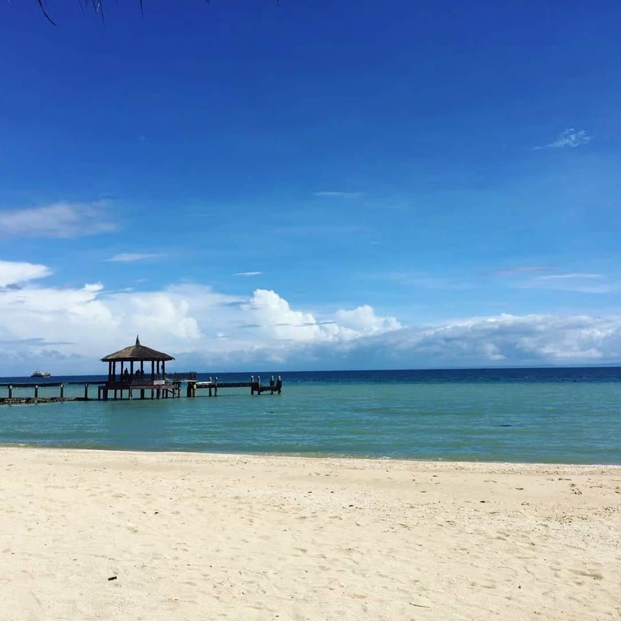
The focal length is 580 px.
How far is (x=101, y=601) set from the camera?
5.73 m

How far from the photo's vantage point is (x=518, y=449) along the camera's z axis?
21.1 m

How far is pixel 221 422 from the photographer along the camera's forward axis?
1297 inches

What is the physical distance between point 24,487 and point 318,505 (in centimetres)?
589

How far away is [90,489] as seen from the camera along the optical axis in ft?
38.4

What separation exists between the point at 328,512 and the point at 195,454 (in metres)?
10.5

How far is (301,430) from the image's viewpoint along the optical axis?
90.6 feet

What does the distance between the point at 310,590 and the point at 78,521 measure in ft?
14.6

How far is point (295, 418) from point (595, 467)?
20.1m

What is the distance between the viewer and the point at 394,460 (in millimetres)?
18172

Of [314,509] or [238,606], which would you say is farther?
[314,509]

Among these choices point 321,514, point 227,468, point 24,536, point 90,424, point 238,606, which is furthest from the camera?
point 90,424

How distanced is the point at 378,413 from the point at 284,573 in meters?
30.8

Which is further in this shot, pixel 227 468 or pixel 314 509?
pixel 227 468

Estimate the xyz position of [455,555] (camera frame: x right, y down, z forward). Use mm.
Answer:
(1908, 3216, 7617)

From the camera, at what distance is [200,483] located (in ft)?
43.0

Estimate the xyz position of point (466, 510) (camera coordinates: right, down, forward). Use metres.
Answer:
(2.80, 3.61, 10.43)

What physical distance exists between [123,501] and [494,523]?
255 inches

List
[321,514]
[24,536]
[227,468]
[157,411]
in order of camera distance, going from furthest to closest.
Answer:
[157,411], [227,468], [321,514], [24,536]

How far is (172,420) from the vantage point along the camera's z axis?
35031 mm

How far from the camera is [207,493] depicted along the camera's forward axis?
11.7 metres

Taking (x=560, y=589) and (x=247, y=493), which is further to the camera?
(x=247, y=493)

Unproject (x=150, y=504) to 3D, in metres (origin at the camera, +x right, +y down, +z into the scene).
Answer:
(-2.84, 3.46, 10.33)
